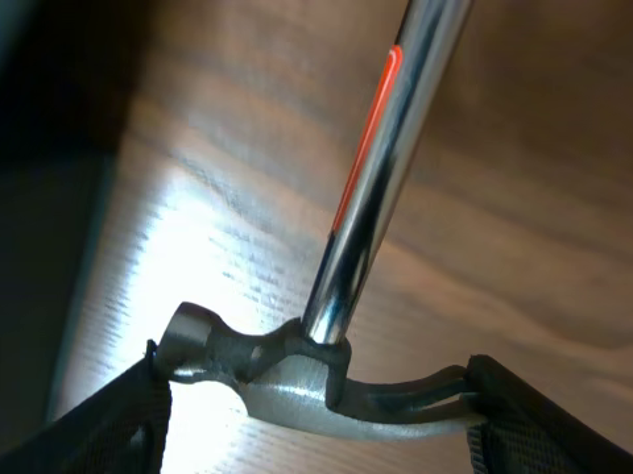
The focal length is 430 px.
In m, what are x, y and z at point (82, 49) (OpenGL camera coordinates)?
(-0.087, 0.070, -0.157)

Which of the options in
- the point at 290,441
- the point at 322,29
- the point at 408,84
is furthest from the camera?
the point at 290,441

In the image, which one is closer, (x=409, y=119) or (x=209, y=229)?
(x=409, y=119)

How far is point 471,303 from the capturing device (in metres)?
0.18

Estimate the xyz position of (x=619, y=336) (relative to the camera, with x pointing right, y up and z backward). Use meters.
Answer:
(0.126, -0.041, -0.178)

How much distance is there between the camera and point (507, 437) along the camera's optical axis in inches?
2.92

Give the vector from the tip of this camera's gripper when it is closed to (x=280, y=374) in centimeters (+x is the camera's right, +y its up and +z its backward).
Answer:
(-0.6, 0.7, 1.0)

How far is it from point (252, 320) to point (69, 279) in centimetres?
7.9

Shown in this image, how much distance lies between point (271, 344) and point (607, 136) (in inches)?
5.74

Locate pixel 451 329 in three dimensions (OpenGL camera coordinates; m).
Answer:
(0.057, -0.039, -0.182)

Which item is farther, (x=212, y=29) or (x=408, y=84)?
(x=212, y=29)

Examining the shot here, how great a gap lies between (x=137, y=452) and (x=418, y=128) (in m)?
0.08

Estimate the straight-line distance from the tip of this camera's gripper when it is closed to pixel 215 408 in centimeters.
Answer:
12.4

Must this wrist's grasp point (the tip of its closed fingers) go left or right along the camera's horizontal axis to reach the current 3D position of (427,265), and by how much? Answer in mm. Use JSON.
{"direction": "right", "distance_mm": 46}

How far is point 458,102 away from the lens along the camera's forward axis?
15.5 cm

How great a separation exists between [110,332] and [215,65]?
126mm

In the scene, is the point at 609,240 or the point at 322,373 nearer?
the point at 322,373

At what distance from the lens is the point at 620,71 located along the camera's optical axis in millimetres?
149

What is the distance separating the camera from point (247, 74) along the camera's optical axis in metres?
0.16

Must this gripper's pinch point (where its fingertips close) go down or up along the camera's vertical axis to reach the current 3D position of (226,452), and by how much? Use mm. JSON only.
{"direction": "down", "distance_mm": 71}

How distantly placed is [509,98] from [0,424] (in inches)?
9.09

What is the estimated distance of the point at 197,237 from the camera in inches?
6.94

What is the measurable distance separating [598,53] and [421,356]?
13.2 centimetres

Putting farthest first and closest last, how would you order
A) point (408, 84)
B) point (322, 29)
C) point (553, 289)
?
point (553, 289), point (322, 29), point (408, 84)

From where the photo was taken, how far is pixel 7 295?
13.6cm

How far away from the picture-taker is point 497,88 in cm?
15.3

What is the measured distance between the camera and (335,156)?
0.16 metres
